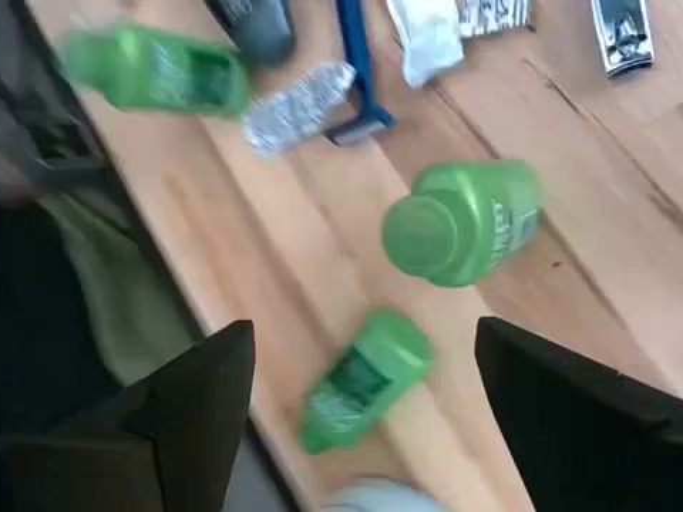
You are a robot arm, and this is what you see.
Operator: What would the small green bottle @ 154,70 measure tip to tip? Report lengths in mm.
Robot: I'd say 91 millimetres.
